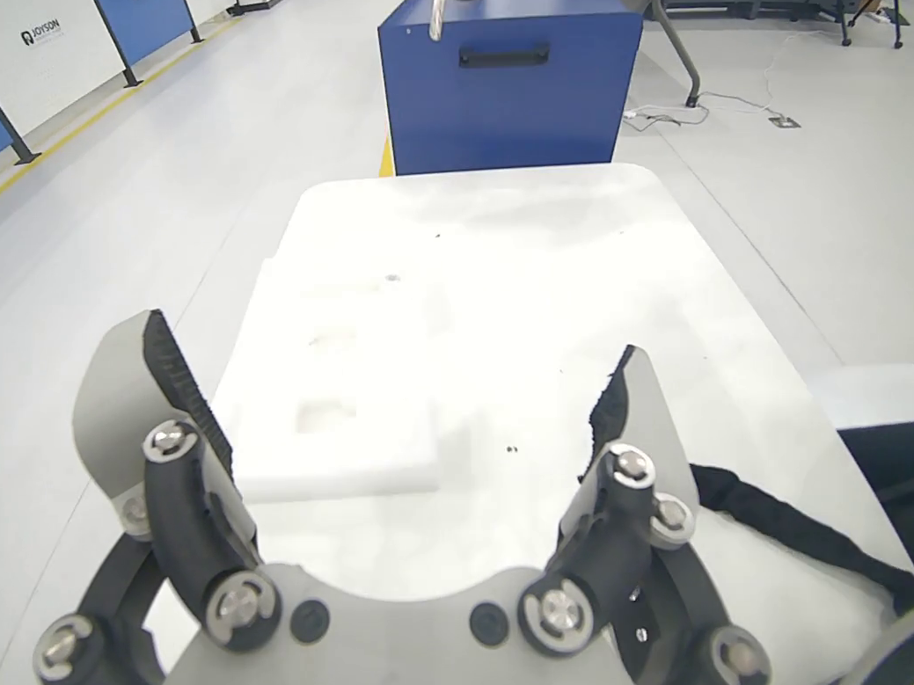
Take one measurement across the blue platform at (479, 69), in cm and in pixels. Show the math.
Actual size ≈ 40.3 cm
Edges: (384, 76), (633, 59)
Apparent size = √((633 - 384)² + (76 - 59)²) = 250 px
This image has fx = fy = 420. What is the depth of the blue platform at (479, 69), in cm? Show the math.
Depth = focal length · actual size / apparent size = 420 · 40.3 / 250 = 67.7 cm
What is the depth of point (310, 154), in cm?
223.7
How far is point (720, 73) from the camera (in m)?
2.496
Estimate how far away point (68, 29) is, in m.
2.924
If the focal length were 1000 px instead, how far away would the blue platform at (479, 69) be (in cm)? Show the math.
Depth = focal length · actual size / apparent size = 1000 · 40.3 / 250 = 161.2 cm
